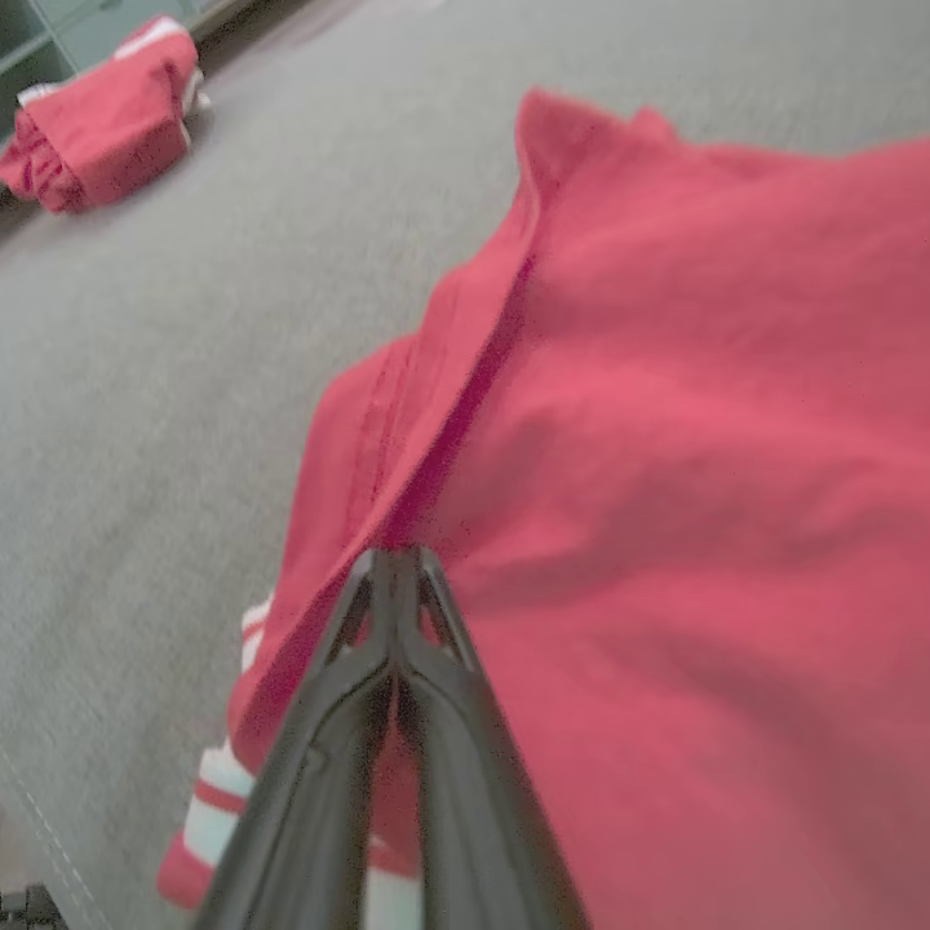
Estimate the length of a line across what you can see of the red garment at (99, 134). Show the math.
Actual size ≈ 13.2 cm
Endpoints: (15, 191), (194, 71)
Apparent size = √((194 - 15)² + (191 - 71)²) = 216 px
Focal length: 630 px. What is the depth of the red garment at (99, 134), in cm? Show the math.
Distance from the camera = focal length × actual size / apparent size = 630 × 13.2 / 216 = 38.5 cm
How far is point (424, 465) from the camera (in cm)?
11.0
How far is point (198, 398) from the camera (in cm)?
22.3
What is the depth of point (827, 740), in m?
0.074
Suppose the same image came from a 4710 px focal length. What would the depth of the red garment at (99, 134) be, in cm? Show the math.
Distance from the camera = focal length × actual size / apparent size = 4710 × 13.2 / 216 = 287.8 cm
